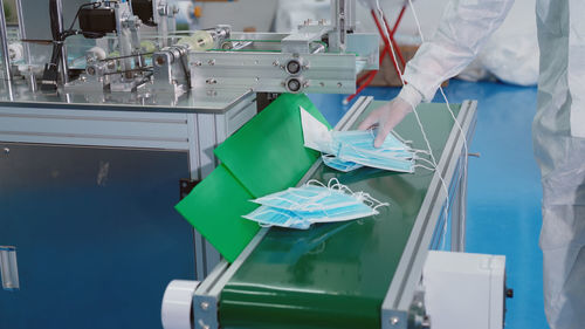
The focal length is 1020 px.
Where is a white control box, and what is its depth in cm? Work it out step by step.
Pixel: (465, 290)
Edge pixels: (422, 274), (504, 306)
Size in pixels = √((504 − 422)² + (306 − 274)²) = 88 px
Real size ≈ 13.2 cm
Depth = focal length × real size ÷ size in pixels = 1020 × 13.2 ÷ 88 = 153.0 cm
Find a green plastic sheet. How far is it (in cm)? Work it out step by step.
Pixel: (250, 173)
Edge pixels: (204, 235), (307, 97)
Size in pixels = √((307 − 204)² + (235 − 97)²) = 172 px
Real size ≈ 30.7 cm
Depth = focal length × real size ÷ size in pixels = 1020 × 30.7 ÷ 172 = 182.1 cm
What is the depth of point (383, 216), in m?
1.764
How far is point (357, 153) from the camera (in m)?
2.000
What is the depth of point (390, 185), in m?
1.903
